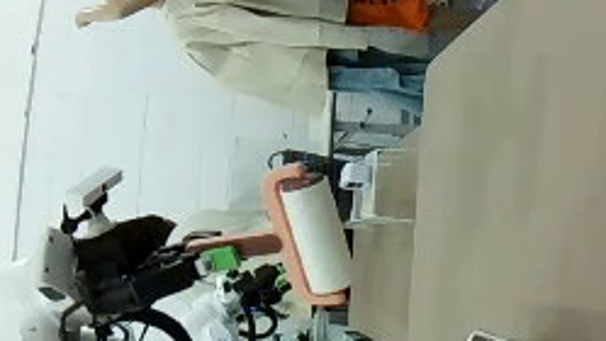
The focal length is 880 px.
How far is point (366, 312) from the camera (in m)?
2.756
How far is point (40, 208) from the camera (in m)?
3.885
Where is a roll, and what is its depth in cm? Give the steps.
Pixel: (307, 196)
Endpoints: (301, 181), (334, 291)
Size in pixels = √((334 - 301)² + (291 - 181)²) = 115 px
Real size ≈ 10.3 cm
Depth = focal length × real size / size in pixels = 880 × 10.3 / 115 = 78.8 cm
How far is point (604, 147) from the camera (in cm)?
65.4
